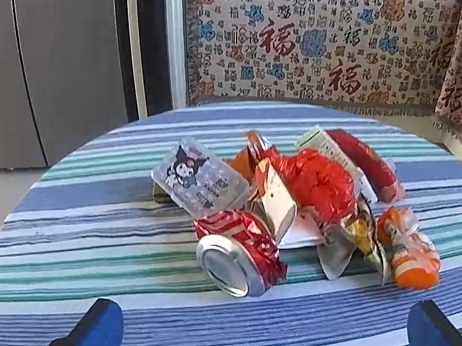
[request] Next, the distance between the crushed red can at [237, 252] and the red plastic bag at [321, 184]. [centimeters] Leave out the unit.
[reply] 9.5
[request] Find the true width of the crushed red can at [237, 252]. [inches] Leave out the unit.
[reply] 2.4
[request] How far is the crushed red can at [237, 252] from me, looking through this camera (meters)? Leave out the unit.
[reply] 0.255
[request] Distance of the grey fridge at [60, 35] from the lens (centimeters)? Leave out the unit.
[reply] 96.4
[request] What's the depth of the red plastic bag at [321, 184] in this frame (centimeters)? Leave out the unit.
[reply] 29.4
